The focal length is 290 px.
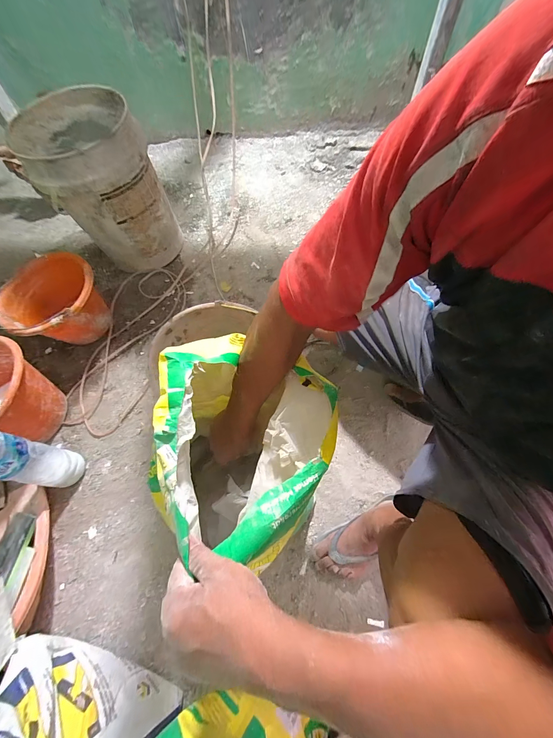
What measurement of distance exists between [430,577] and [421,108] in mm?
369

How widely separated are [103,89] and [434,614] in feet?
3.91

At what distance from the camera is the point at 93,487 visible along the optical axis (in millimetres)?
730

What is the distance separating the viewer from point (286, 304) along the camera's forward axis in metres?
0.32

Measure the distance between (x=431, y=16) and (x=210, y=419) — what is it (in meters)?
1.37

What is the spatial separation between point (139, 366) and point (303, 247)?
2.369 ft

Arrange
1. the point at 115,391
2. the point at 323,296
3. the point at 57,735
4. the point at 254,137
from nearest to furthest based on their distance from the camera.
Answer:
the point at 323,296 → the point at 57,735 → the point at 115,391 → the point at 254,137

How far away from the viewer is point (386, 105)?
1108 mm

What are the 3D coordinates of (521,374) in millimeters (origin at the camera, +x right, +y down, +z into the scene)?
(180, 5, 201)

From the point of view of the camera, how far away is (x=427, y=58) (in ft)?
2.44

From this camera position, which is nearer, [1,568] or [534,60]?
[534,60]

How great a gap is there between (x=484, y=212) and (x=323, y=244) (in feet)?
0.45

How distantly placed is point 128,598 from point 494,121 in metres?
0.90

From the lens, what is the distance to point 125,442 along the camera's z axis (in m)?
0.77

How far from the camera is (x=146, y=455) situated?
75.8 centimetres

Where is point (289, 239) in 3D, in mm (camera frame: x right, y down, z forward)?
(51, -450, 1027)

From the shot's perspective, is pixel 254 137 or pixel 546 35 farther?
pixel 254 137

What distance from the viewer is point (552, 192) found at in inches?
5.43

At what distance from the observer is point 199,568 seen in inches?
10.14

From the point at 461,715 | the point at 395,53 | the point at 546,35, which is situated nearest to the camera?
the point at 546,35

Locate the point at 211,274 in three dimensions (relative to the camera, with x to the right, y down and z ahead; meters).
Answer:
(-0.209, -0.306, 0.973)

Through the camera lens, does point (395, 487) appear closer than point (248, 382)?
No

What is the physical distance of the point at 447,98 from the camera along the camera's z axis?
6.24 inches
